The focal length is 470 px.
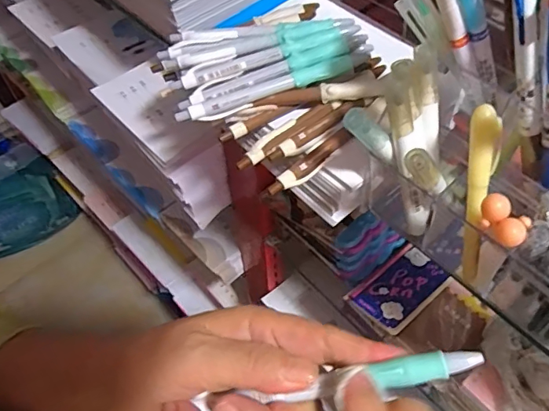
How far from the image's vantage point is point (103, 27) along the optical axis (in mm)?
676

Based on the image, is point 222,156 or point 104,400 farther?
point 222,156

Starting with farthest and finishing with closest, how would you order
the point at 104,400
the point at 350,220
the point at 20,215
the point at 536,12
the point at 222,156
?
1. the point at 20,215
2. the point at 222,156
3. the point at 350,220
4. the point at 104,400
5. the point at 536,12

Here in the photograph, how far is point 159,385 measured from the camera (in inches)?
8.56

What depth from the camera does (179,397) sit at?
220mm

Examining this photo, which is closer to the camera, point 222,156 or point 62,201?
point 222,156

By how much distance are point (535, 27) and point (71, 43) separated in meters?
0.611

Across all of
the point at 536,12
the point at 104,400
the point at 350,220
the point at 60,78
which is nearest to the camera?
the point at 536,12

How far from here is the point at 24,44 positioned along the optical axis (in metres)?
1.053

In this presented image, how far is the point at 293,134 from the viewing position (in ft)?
1.099

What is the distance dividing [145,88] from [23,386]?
0.354 meters

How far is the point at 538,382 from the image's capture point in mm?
344

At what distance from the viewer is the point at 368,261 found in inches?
19.64

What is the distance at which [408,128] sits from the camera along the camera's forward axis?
0.269m

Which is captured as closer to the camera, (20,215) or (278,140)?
(278,140)

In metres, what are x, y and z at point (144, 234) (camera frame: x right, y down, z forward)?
(-0.285, 0.065, 1.095)

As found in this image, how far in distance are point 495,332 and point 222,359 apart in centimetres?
28.0

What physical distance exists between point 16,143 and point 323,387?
146.3 centimetres

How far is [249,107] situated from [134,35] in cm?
38.6

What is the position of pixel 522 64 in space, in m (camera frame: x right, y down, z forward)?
(0.130, -0.074, 0.235)

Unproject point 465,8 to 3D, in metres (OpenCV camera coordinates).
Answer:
(0.102, -0.105, 0.243)

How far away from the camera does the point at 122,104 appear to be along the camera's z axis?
21.56 inches

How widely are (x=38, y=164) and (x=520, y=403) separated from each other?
1460mm
